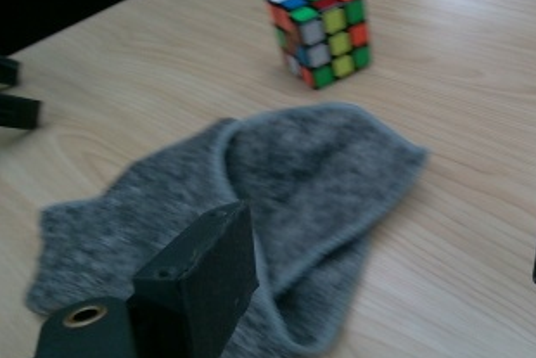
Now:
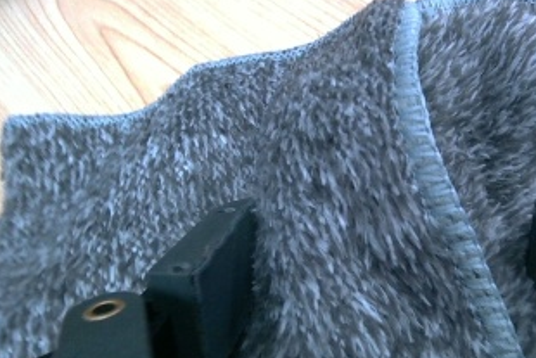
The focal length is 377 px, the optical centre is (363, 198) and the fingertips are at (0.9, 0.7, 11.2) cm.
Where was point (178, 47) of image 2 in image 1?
[129, 158]
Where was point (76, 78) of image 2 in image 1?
[72, 183]
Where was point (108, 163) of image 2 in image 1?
[91, 222]
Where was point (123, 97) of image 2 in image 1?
[99, 189]
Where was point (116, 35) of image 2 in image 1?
[94, 157]
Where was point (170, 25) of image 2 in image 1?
[124, 147]
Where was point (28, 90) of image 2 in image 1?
[44, 193]
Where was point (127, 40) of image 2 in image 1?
[100, 159]
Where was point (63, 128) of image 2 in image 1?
[66, 208]
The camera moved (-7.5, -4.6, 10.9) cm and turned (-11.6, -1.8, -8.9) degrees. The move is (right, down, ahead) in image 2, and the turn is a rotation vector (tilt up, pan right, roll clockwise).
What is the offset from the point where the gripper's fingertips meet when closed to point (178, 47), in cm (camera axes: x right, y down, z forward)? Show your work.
In image 1: (129, 158)
Lens distortion: small, but the shift is too small to rely on once the turn is undone
Estimated depth ≈ 15.0 cm
Right of the camera = (x − centre x) × depth / focal length = (178 − 363) × 15.0 / 377 = -7.4 cm
Down from the camera = (y − centre y) × depth / focal length = (47 − 198) × 15.0 / 377 = -6.0 cm
Offset = (right, down, depth) − fingertips = (-7.4, -6.0, 15.0) − (0.9, 0.7, 11.2) = (-8.3, -6.7, 3.8) cm
Between the fingers? no
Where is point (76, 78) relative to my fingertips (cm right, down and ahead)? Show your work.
In image 1: (72, 183)
Lens distortion: small
With the camera's turn undone = (72, 183) rotated by (11.6, 1.8, 8.9) degrees = (91, 61)
Disparity in y = 61 − 78 = -17 px
Pixels from centre = 61 − 198 = -137 px
Depth = (focal length × move down − pixels from centre × move ahead) / disparity = (377 × (-4.6) − (-137) × 10.9) / (-17) = (-1734.2 − (-1493.3)) / (-17) = -240.9 / (-17) = 14.2 cm
Right of the camera = (x − centre x) × depth / focal length = (76 − 363) × 14.2 / 377 = -10.8 cm
Down from the camera = (y − centre y) × depth / focal length = (78 − 198) × 14.2 / 377 = -4.5 cm
Offset = (right, down, depth) − fingertips = (-10.8, -4.5, 14.2) − (0.9, 0.7, 11.2) = (-11.7, -5.2, 3.0) cm
Between the fingers? no
